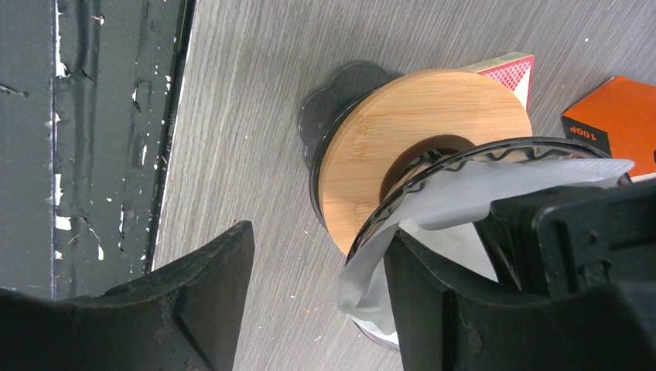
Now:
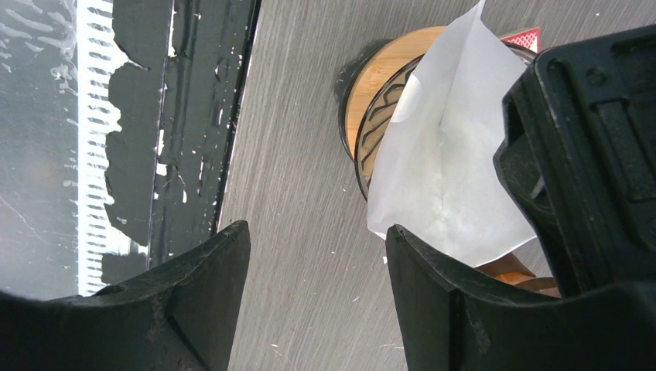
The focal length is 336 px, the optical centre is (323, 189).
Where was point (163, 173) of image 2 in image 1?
[66, 227]
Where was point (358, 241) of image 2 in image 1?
[321, 283]
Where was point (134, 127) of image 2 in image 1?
[13, 174]
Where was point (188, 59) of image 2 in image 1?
[89, 79]
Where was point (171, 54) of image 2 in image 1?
[61, 73]
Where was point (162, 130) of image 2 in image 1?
[59, 174]
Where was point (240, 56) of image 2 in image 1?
[167, 78]
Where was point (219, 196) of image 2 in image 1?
[149, 249]
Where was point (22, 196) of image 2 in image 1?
out of view
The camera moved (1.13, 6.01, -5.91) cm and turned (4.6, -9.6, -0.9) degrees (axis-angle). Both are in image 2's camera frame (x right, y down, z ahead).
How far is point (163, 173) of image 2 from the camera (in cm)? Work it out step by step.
Same point in image 1: (66, 227)
Lens distortion: small
Corrected for the turn = (66, 227) rotated by (-4.6, 9.6, 0.9) degrees = (143, 246)
Parallax in y = 246 - 173 = 73 px
Pixels from centre = 246 - 189 = 57 px
Depth = (focal length * move down - pixels from centre * move ahead) / parallax = (336 * 6.01 - 57 * (-5.91)) / 73 = (2019.36 - (-336.87)) / 73 = 2356.23 / 73 = 32.3 cm
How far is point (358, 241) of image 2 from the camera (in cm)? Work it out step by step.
Same point in image 1: (321, 283)
Lens distortion: small
Corrected for the turn = (321, 283) rotated by (-4.6, 9.6, 0.9) degrees = (377, 315)
Parallax in y = 315 - 241 = 74 px
Pixels from centre = 315 - 189 = 126 px
Depth = (focal length * move down - pixels from centre * move ahead) / parallax = (336 * 6.01 - 126 * (-5.91)) / 74 = (2019.36 - (-744.66)) / 74 = 2764.02 / 74 = 37.4 cm
